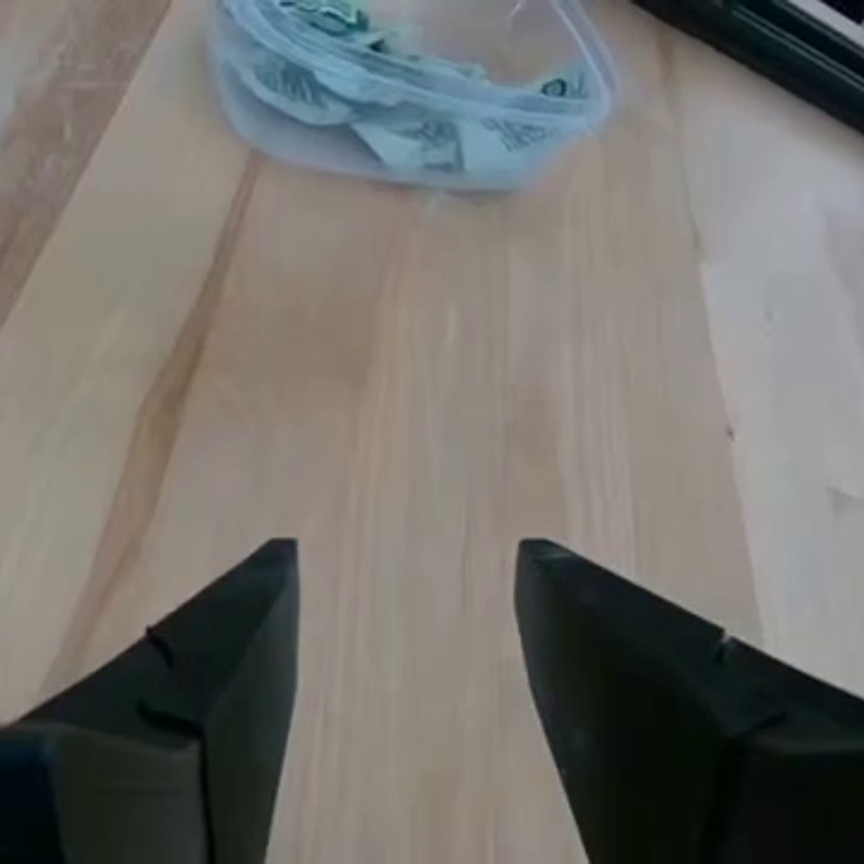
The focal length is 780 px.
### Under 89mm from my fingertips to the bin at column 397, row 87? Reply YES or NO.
NO

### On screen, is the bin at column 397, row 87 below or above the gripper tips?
above

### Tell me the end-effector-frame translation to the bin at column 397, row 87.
9mm to the right, 73mm up, 174mm forward

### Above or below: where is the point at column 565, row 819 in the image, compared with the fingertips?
below

